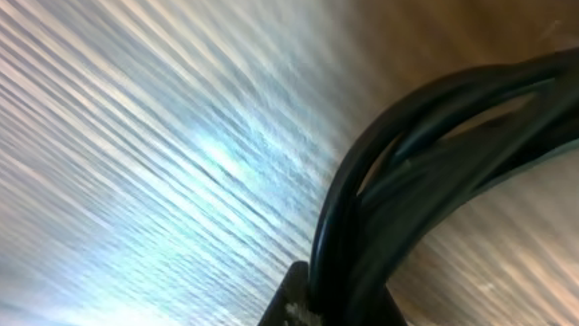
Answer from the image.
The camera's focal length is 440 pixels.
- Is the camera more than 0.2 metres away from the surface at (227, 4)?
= no
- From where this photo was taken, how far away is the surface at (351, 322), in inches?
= 3.1
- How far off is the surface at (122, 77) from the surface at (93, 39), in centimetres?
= 1.0
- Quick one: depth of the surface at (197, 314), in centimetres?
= 13.5
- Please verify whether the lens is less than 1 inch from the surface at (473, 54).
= no
